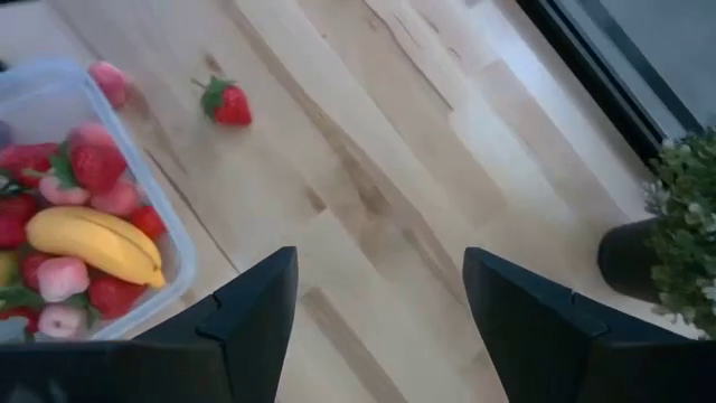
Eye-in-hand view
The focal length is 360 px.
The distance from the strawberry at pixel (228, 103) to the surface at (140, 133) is 79 millimeters.
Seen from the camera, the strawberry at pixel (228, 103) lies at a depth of 271 millimeters.
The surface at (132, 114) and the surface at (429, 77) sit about 250 millimeters from each other.
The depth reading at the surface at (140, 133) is 286 millimeters.
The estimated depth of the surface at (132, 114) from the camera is 287 millimeters.
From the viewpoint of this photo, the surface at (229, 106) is 272 millimeters away.
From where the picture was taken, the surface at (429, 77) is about 330 millimeters away.
